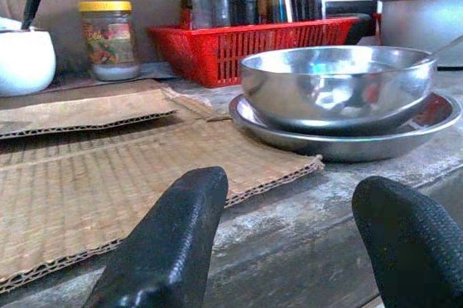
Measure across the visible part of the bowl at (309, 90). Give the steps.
Physical size ≈ 12.7 cm
Opposite edges: (243, 90), (431, 90)
Size in the image = 431 − 243 = 188 px
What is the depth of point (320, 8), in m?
0.550
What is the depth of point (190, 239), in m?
0.064
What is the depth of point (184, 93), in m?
0.459
